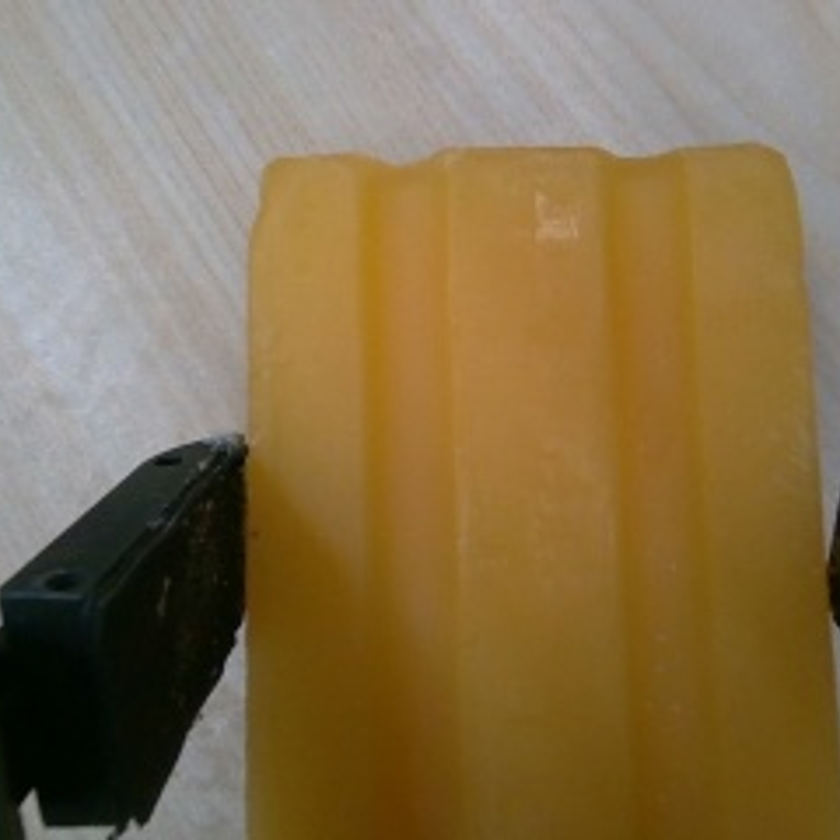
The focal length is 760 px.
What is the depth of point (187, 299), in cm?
12.6
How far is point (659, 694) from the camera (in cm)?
7.8
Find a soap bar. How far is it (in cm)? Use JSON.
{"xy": [540, 628], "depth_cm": 7.8}
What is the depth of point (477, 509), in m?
0.078
